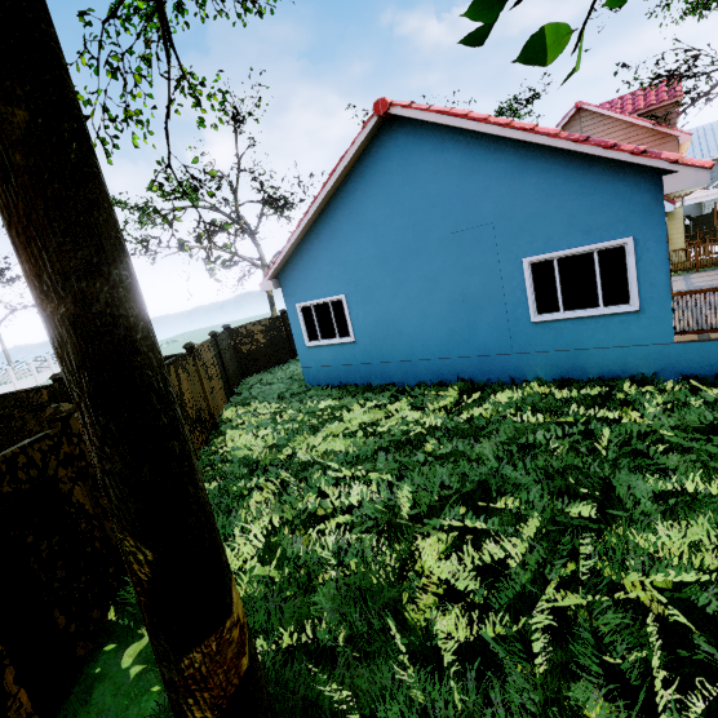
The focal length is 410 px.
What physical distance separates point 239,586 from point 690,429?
259 inches

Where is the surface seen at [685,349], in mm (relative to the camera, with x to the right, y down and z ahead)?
(6130, -182, 7726)

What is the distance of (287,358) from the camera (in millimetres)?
20007

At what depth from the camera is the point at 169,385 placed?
2.13 metres

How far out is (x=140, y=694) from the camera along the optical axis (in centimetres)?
383

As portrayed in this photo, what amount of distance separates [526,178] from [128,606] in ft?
32.1

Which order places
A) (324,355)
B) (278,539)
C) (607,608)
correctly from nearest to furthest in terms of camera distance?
(607,608)
(278,539)
(324,355)

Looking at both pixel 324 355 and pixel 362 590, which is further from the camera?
pixel 324 355

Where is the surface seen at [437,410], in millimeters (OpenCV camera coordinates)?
(1765, 1150, 9309)

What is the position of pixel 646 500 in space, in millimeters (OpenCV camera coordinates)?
(3293, 1620, 4713)

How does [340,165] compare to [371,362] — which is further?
[371,362]

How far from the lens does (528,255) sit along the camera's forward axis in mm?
8828

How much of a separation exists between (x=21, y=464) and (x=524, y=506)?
18.8 feet

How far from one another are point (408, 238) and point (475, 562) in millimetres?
7865

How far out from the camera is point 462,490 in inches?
225

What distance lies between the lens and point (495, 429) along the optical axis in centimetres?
755

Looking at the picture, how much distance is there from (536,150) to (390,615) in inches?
334

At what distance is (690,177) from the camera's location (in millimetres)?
6788

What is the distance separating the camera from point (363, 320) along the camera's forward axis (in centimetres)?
1185

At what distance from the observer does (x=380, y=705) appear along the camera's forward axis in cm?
343

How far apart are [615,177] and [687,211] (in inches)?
1497

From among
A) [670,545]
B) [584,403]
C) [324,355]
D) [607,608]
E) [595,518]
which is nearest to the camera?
[607,608]

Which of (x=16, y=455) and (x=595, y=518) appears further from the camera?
(x=595, y=518)
